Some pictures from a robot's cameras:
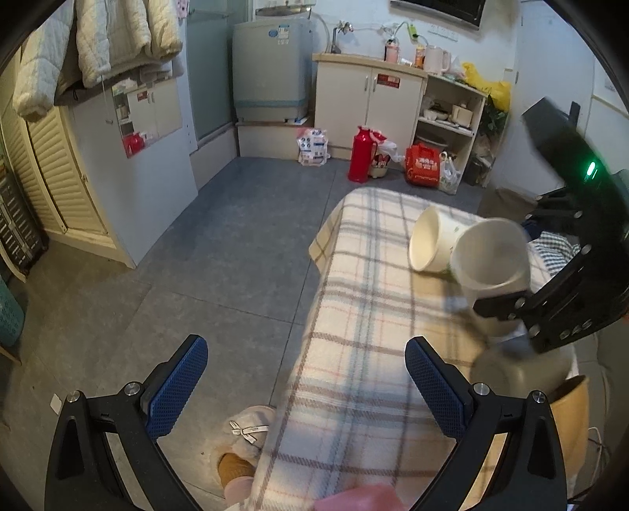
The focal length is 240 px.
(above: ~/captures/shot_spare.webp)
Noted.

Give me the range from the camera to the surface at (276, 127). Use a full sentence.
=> The distance from the camera to the surface at (276, 127) is 57.6 in.
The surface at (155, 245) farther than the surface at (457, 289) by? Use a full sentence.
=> The difference in camera distance, the surface at (155, 245) minus the surface at (457, 289), is 30.0 in.
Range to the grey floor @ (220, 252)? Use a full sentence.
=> The range from the camera to the grey floor @ (220, 252) is 38.6 in.
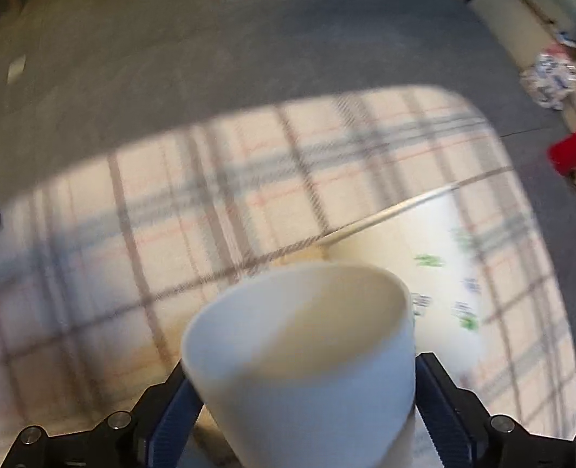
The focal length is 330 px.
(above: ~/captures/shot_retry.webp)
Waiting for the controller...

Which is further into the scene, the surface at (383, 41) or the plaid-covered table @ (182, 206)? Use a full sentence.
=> Between the surface at (383, 41) and the plaid-covered table @ (182, 206), the more distant from the lens is the surface at (383, 41).
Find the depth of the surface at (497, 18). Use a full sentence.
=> The surface at (497, 18) appears at a camera distance of 43.3 in.
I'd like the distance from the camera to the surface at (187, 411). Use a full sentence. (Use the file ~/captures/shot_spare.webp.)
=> From where the picture was taken, the surface at (187, 411) is about 21.9 in away.
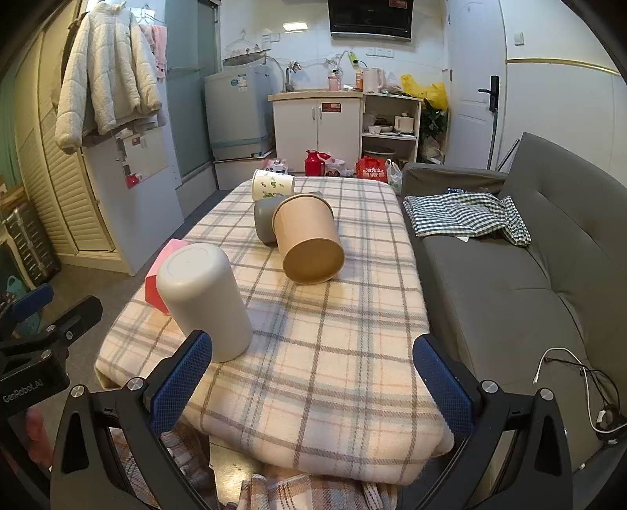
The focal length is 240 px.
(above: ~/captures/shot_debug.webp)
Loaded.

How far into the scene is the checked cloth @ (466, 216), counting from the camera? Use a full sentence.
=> From the lens, the checked cloth @ (466, 216) is about 30.5 in away.
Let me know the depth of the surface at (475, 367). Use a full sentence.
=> From the look of it, the surface at (475, 367) is 15.3 in from the camera.
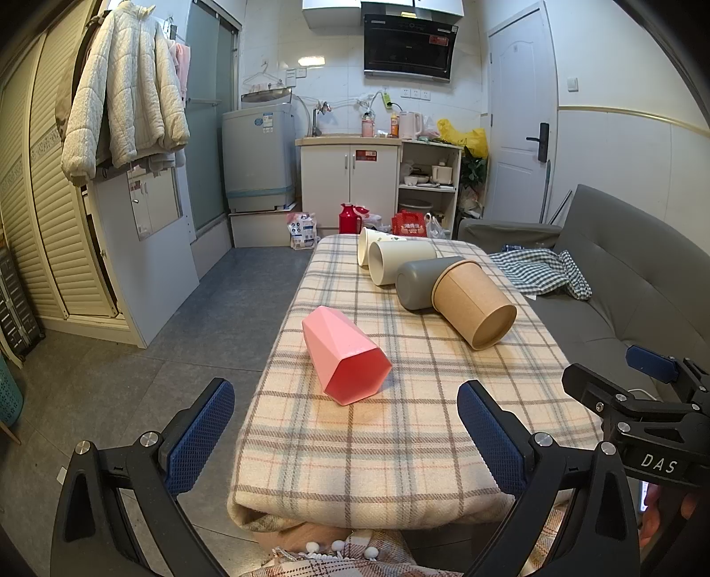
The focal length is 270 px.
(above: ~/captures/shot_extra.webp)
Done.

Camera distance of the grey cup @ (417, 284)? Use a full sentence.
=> The grey cup @ (417, 284) sits 13.8 in from the camera.
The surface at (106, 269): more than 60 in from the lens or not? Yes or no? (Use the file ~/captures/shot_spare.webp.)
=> No
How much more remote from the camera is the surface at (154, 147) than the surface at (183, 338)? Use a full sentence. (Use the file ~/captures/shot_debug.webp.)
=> The surface at (154, 147) is more remote from the camera than the surface at (183, 338) by 35.5 in.
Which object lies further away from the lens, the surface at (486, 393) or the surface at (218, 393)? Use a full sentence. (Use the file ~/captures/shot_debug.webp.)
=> Between the surface at (486, 393) and the surface at (218, 393), the object deeper in the scene is the surface at (218, 393).
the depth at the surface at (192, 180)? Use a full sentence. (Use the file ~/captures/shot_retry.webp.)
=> The distance from the camera to the surface at (192, 180) comes out to 7.1 in.
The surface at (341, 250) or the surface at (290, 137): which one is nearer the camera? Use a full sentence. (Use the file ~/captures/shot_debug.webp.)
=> Of the surface at (341, 250) and the surface at (290, 137), the camera is closer to the surface at (341, 250).
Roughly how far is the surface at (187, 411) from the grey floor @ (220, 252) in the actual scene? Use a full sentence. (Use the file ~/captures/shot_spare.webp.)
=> Measured point to point, the surface at (187, 411) and the grey floor @ (220, 252) are 25.4 in apart.
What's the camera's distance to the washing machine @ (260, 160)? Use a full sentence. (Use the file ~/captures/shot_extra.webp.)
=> The camera is separated from the washing machine @ (260, 160) by 65.1 in.
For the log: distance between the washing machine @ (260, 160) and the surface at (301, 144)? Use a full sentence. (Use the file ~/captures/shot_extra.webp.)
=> The washing machine @ (260, 160) and the surface at (301, 144) are 12.1 in apart.
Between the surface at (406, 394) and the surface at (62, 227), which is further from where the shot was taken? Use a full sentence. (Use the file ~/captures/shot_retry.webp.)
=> Of the surface at (62, 227) and the surface at (406, 394), the more remote from the camera is the surface at (62, 227).
